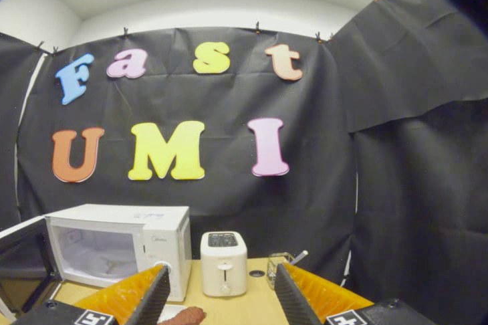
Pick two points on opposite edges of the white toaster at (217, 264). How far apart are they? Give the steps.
Physical size ~ 12.2 cm
Edge pixels: (200, 264), (247, 264)
Size in pixels = 247 - 200 = 47 px
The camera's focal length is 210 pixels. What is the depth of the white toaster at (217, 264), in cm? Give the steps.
Depth = focal length * physical size / size in pixels = 210 * 12.2 / 47 = 54.5 cm
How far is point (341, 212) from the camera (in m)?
0.892
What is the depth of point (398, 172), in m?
0.595
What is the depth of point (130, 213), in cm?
61.6
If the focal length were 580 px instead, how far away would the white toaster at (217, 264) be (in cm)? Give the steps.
Depth = focal length * physical size / size in pixels = 580 * 12.2 / 47 = 150.6 cm
